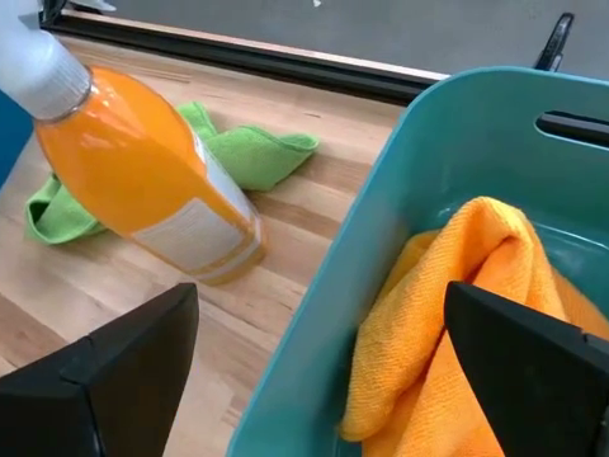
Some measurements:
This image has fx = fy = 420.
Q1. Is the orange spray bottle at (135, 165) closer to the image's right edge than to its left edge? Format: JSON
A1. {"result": "no"}

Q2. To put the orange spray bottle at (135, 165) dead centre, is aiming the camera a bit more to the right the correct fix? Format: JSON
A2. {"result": "no"}

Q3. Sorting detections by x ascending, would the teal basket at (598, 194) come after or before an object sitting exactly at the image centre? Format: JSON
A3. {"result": "after"}

